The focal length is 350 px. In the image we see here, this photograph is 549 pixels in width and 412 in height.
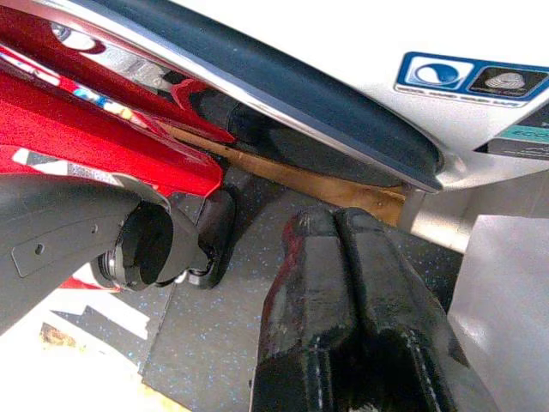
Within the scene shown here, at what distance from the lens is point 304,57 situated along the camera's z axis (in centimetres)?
13.6

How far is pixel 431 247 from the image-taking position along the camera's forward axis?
25.04 inches

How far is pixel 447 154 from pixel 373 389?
0.581 ft

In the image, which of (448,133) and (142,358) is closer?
(448,133)

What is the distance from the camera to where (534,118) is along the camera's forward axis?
0.135 metres

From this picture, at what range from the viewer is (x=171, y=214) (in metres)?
0.360

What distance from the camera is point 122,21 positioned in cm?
13.4

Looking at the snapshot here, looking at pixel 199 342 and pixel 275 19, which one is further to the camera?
pixel 199 342

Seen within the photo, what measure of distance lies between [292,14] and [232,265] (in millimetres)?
609

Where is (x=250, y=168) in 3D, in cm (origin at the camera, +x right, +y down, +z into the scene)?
(-4.9, -6.5, 68.6)

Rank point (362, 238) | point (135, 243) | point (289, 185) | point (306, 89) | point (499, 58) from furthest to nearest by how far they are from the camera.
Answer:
point (289, 185), point (135, 243), point (306, 89), point (499, 58), point (362, 238)

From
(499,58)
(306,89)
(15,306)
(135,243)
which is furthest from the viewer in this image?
(135,243)

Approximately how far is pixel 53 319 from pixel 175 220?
614 millimetres

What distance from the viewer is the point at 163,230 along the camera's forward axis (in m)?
0.336

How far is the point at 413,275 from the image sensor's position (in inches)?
2.63

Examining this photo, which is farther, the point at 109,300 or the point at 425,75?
the point at 109,300

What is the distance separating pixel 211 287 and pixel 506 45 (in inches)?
25.51

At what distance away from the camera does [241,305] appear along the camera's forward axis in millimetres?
674

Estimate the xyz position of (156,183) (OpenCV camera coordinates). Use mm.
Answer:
(-180, -27, 522)

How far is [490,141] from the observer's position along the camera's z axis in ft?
0.556

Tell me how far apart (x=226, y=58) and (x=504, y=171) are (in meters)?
0.185

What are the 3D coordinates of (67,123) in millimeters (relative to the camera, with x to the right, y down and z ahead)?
(-203, -76, 333)

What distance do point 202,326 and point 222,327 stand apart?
0.044 meters
